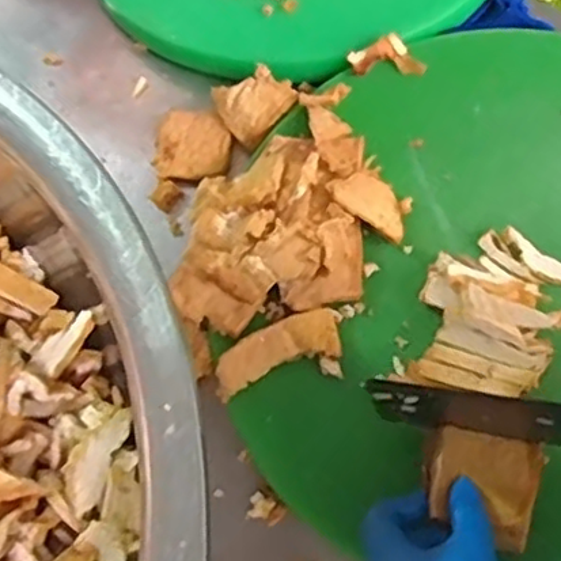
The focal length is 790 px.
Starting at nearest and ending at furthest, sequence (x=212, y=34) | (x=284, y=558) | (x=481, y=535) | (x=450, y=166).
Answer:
(x=481, y=535) → (x=284, y=558) → (x=450, y=166) → (x=212, y=34)

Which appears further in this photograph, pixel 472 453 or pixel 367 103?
pixel 367 103

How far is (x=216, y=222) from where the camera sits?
0.554 meters

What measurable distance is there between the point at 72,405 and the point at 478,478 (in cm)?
24.2

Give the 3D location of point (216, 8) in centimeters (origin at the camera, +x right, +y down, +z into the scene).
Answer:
(-5.2, -22.2, 63.9)

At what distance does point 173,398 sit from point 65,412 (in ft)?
0.502

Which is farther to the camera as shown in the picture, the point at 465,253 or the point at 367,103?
the point at 367,103

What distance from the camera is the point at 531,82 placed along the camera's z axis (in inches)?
23.14

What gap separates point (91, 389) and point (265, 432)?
110 mm

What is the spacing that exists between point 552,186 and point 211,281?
25.3 centimetres

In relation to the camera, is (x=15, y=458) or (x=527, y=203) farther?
(x=527, y=203)

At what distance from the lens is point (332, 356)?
521mm

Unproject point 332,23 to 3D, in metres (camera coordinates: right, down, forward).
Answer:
(0.042, -0.209, 0.629)

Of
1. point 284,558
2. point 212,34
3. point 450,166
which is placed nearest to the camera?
point 284,558

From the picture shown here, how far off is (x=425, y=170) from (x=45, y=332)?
0.279m

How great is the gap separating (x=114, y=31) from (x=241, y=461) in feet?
1.310

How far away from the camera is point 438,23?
63.9cm

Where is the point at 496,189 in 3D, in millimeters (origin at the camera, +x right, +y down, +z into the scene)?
(157, -66, 562)

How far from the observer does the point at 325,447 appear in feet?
1.676

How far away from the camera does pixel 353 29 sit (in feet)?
2.059

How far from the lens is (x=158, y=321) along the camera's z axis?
381mm

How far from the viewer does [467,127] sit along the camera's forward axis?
583 mm

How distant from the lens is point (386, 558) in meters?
0.440
